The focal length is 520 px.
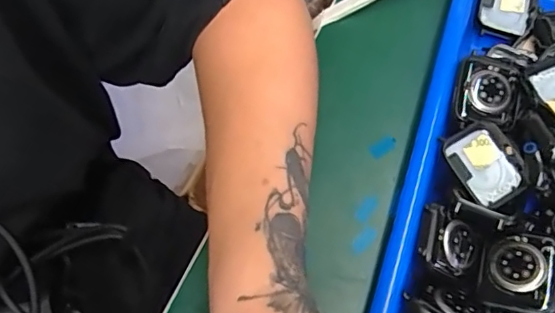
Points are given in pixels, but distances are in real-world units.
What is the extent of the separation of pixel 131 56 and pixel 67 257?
0.538 ft

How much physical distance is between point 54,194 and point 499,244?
28.2cm

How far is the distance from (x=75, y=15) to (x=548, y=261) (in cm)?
27.9

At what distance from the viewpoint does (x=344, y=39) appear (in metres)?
0.349

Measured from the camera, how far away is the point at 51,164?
13.04 inches

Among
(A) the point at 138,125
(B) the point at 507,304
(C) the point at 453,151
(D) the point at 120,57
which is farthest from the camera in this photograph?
(A) the point at 138,125

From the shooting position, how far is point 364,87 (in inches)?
13.32

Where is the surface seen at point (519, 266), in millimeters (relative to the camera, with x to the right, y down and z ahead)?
(118, 53, 245)

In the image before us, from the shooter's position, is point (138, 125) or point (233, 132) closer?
point (233, 132)

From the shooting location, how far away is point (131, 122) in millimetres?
962

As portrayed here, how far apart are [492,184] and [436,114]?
0.050 meters

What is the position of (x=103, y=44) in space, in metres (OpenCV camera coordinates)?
(-0.104, -0.067, 0.314)

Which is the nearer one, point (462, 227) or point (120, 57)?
point (462, 227)

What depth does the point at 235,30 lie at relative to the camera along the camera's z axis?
0.927 ft

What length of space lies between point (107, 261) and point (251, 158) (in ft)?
0.751

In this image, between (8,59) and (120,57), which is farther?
(120,57)

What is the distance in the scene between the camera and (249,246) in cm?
19.9

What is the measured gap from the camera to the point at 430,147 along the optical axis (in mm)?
275

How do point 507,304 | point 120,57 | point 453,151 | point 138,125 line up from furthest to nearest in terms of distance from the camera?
point 138,125
point 120,57
point 453,151
point 507,304

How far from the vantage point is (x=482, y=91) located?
0.280 m

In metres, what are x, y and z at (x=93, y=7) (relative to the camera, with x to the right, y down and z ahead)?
(-0.101, -0.082, 0.288)

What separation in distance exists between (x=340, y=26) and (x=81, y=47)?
0.543ft

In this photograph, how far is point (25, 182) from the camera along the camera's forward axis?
12.60 inches
